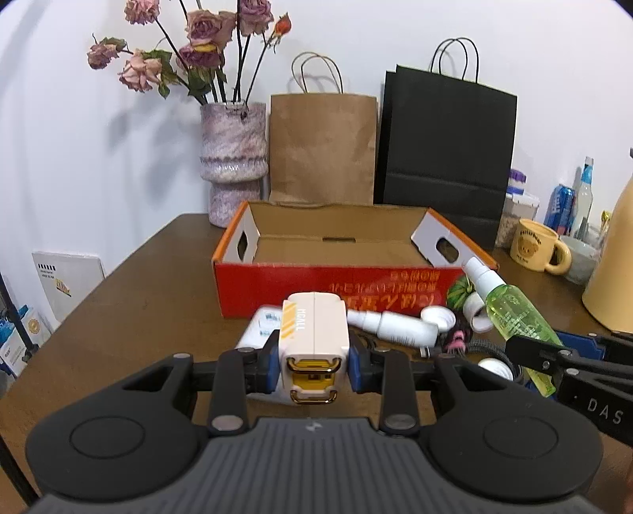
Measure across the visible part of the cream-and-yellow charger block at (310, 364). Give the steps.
True size ≈ 5.8 cm
Edge pixels: (305, 404), (321, 292)
Apparent size = √((321 − 305)² + (404 − 292)²) = 113 px
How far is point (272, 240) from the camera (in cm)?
50.3
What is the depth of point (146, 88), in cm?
34.8
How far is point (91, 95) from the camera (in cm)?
51.2
